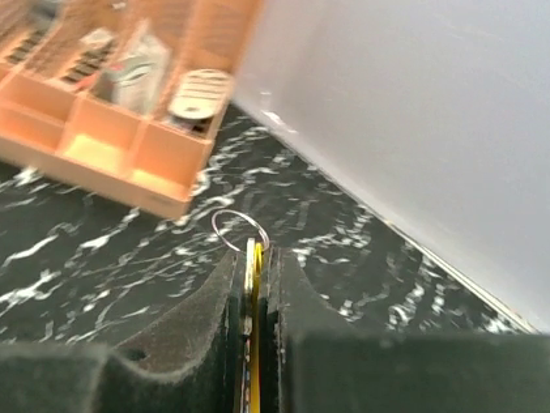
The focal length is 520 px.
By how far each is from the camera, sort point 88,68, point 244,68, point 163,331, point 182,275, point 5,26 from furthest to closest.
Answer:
point 244,68 > point 88,68 > point 5,26 > point 182,275 > point 163,331

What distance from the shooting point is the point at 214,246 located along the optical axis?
25.83 inches

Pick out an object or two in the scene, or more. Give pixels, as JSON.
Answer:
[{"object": "yellow key", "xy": [252, 272]}, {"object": "small round silvery ring", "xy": [237, 229]}]

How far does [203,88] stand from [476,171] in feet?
1.394

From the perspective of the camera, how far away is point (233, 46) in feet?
2.694

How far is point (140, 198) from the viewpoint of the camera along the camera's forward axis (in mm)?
638

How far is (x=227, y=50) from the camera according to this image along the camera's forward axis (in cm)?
83.0

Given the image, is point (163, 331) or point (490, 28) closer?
point (163, 331)

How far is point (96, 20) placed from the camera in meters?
0.816

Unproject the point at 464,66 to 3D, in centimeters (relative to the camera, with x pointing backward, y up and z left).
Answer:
(-66.7, 18.5, -25.0)

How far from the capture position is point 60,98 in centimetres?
61.5

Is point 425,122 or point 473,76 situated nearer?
point 473,76

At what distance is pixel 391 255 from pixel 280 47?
1.192 feet

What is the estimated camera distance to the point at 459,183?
0.745 metres

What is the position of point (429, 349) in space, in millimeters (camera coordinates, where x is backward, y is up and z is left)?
(-38, -11, -12)

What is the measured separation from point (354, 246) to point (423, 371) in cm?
71.6

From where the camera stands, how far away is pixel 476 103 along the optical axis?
68.1 centimetres

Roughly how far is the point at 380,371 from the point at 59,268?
0.580 metres
